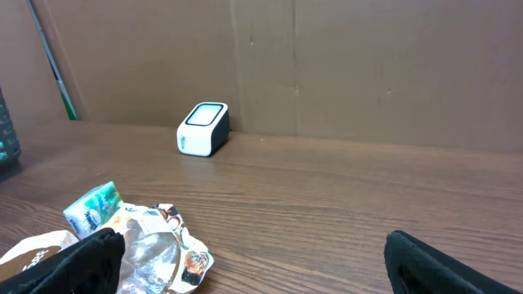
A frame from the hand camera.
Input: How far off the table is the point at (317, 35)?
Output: Its height is 22.9 cm.
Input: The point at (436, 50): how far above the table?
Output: It's 19.4 cm up.
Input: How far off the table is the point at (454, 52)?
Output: It's 19.0 cm up.
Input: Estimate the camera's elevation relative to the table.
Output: The camera is at 26.0 cm.
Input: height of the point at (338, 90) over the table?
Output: It's 11.4 cm up.
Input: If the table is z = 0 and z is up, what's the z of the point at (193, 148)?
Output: It's 2.0 cm up.
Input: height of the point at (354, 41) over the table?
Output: Its height is 21.4 cm.
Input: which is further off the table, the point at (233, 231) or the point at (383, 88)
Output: The point at (383, 88) is higher.
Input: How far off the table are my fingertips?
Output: I'd estimate 18.9 cm.
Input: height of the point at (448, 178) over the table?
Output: It's 0.0 cm up.
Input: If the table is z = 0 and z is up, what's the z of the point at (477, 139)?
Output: It's 2.3 cm up.
